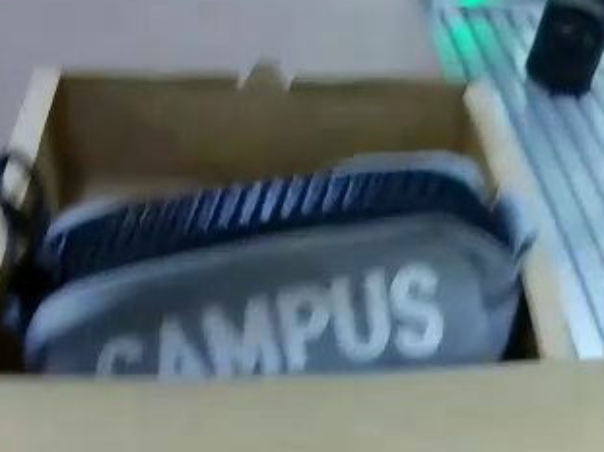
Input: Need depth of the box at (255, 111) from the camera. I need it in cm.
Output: 38.7 centimeters
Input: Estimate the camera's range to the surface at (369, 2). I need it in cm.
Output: 56.2 centimeters
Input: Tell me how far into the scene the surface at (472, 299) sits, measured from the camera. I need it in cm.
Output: 28.6 centimeters
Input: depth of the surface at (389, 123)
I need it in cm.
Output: 39.4 centimeters
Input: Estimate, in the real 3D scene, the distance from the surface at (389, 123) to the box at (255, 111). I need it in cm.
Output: 7.6 centimeters
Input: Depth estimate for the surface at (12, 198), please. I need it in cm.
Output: 28.3 centimeters
